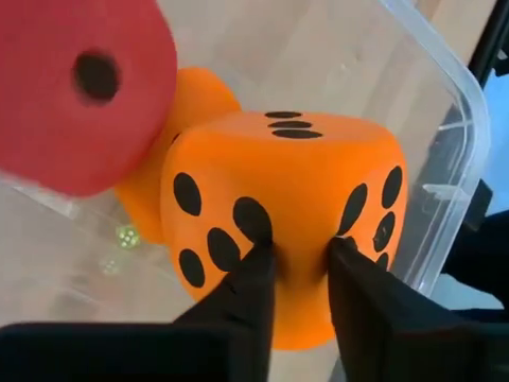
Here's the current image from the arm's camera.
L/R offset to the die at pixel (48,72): 6.8 cm left
